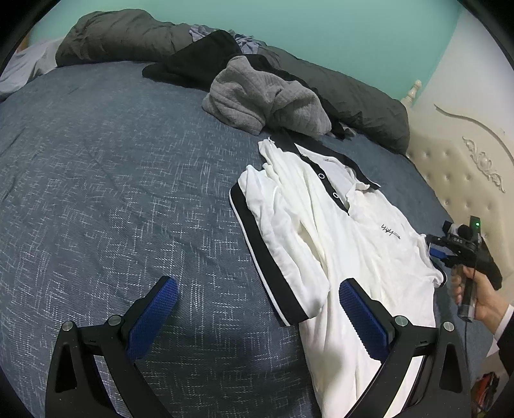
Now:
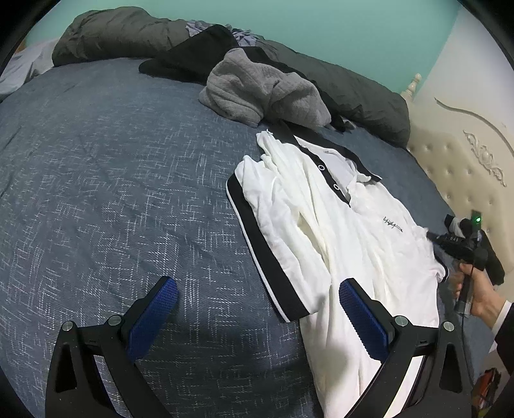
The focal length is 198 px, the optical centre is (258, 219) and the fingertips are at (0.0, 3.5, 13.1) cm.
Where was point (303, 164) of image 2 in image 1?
[303, 173]
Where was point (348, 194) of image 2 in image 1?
[347, 202]
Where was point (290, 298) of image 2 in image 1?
[290, 303]
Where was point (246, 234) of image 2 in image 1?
[249, 242]
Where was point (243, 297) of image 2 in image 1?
[245, 302]
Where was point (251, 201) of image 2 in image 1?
[254, 210]
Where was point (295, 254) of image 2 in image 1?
[295, 261]
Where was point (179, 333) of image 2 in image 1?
[185, 336]
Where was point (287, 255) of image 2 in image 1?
[287, 262]
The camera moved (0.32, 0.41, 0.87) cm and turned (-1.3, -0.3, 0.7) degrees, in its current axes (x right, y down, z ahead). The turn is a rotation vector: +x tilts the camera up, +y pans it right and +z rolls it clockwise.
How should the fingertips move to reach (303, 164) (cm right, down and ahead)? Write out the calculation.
In image 1: (303, 173)
Lens distortion: small
Without the rotation = (303, 173) rotated by (1.3, 0.3, -0.7) degrees = (304, 168)
Disparity in y = 168 - 164 = 4 px, too small to triangulate
Depth by eye ≈ 30.5 cm
Right of the camera ≈ 7.3 cm
Down from the camera ≈ -8.7 cm
From the fingertips = (right, down, depth) - fingertips = (7.3, -8.7, 30.5) - (0.0, 3.5, 13.1) = (7.3, -12.2, 17.4) cm
Between the fingers? no
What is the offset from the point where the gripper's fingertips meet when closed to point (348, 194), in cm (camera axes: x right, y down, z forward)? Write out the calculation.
In image 1: (347, 202)
Lens distortion: small
Without the rotation = (347, 202) rotated by (1.3, 0.3, -0.7) degrees = (348, 196)
Disparity in y = 196 - 194 = 2 px, too small to triangulate
Depth by eye ≈ 31.2 cm
Right of the camera ≈ 15.4 cm
Down from the camera ≈ -4.2 cm
From the fingertips = (right, down, depth) - fingertips = (15.4, -4.2, 31.2) - (0.0, 3.5, 13.1) = (15.4, -7.7, 18.1) cm
Between the fingers? no
